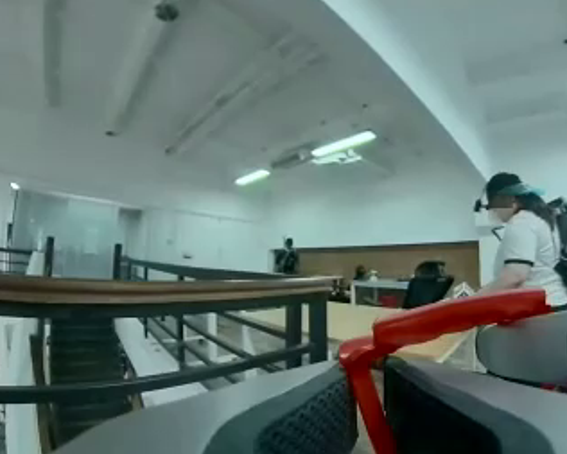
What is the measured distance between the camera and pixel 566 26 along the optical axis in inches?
53.03

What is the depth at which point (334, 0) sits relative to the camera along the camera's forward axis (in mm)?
1000

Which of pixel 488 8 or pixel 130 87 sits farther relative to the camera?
pixel 130 87

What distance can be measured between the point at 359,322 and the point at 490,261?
3.121m

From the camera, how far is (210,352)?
257.1 centimetres

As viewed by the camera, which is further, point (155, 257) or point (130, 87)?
point (155, 257)

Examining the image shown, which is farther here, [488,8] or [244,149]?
[244,149]

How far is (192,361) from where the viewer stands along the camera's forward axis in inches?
86.66

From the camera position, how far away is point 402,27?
145.4 centimetres

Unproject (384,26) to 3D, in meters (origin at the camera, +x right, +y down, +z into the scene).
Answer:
(0.520, -1.188, 1.291)

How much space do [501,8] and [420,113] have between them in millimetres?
1631

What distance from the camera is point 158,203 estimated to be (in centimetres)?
599.6

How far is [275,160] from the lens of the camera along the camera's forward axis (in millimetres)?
5551

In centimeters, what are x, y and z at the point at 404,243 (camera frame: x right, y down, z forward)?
(207.1, 28.9, 435.8)

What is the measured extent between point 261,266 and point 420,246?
3909 mm

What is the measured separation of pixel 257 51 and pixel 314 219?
3.731m

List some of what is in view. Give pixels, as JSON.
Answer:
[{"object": "red handle strap", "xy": [368, 420]}]

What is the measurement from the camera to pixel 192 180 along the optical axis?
20.901 feet
